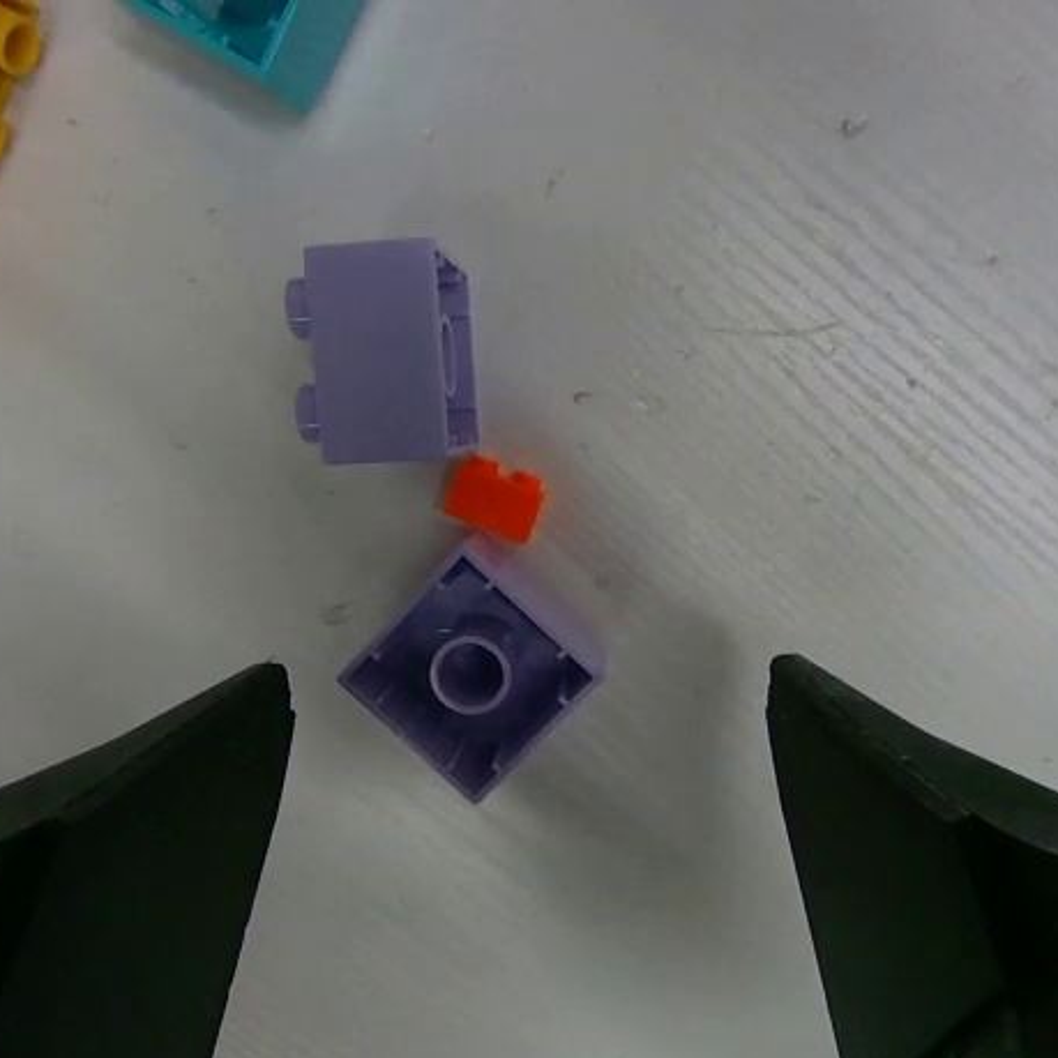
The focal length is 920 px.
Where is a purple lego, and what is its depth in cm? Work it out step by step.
Location: (383, 316)
Opposite edges: (374, 243), (388, 460)
Span in pixels = √((388 − 374)² + (460 − 243)²) = 217 px
Physical span ≈ 3.1 cm
Depth = focal length × physical span / span in pixels = 920 × 3.1 / 217 = 13.1 cm
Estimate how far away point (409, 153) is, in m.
0.156
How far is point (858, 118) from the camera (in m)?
0.151
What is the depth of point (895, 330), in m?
0.156
